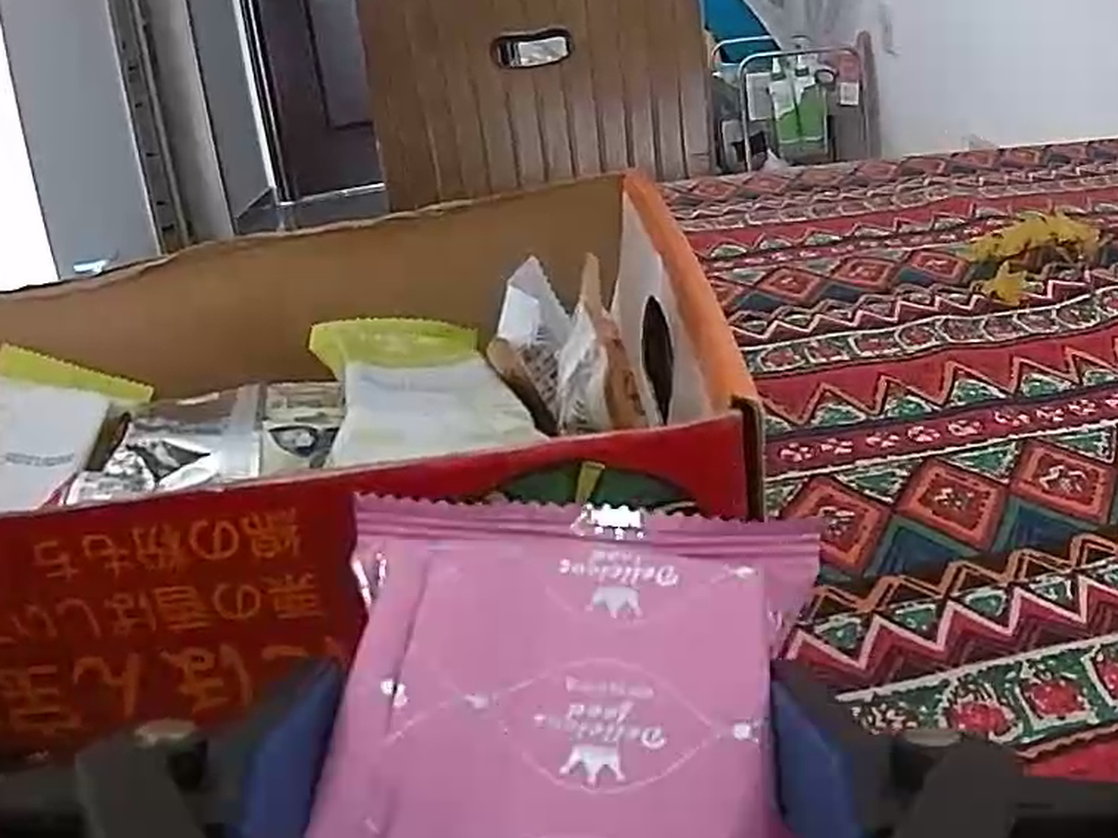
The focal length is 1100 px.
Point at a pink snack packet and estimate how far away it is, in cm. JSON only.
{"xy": [549, 788], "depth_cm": 11.9}
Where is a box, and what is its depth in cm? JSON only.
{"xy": [67, 627], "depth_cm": 21.2}
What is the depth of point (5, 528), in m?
0.201
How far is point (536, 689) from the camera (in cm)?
13.1
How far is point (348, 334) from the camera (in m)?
0.345
